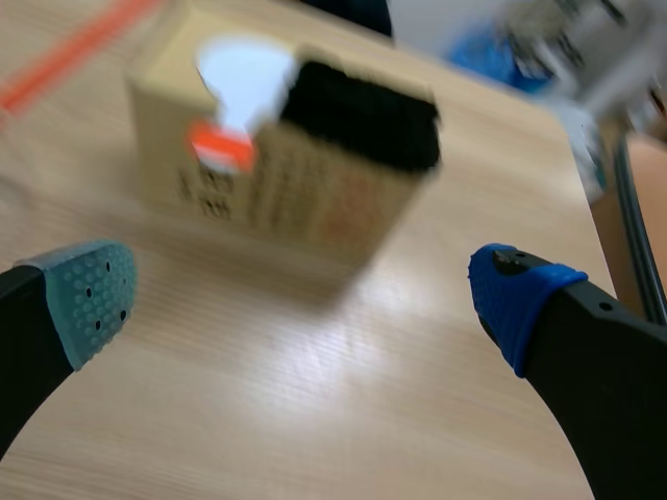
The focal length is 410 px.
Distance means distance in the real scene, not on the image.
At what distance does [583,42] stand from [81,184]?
256.1 cm

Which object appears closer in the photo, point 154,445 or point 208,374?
point 154,445

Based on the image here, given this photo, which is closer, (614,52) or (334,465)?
(334,465)

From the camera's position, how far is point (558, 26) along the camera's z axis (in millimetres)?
2057

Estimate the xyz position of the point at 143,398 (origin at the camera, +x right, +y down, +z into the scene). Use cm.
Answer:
(-11.1, 8.5, 22.7)

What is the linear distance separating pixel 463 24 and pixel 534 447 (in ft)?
6.118

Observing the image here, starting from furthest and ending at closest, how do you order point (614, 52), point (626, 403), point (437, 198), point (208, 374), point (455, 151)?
point (614, 52)
point (455, 151)
point (437, 198)
point (208, 374)
point (626, 403)

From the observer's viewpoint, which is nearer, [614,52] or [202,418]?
[202,418]

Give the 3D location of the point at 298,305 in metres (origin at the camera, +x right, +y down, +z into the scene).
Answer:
(-0.029, 0.041, 0.288)

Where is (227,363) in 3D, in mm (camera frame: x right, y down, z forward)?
(-70, 72, 252)

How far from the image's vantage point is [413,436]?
0.260m

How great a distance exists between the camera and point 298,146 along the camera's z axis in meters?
0.231

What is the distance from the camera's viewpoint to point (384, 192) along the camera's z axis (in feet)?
0.827

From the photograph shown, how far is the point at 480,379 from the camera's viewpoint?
0.298 meters

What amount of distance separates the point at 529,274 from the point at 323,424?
19.7 centimetres

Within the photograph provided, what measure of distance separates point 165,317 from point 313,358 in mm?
98

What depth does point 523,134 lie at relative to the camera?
1.678ft

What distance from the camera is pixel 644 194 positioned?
1.701ft

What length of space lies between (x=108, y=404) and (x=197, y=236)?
0.396 feet

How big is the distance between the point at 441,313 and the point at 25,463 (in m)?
0.269

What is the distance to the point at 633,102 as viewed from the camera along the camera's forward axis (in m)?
1.899

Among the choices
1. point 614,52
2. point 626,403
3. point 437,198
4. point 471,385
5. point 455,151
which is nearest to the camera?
point 626,403

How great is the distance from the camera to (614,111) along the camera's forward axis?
78.48 inches
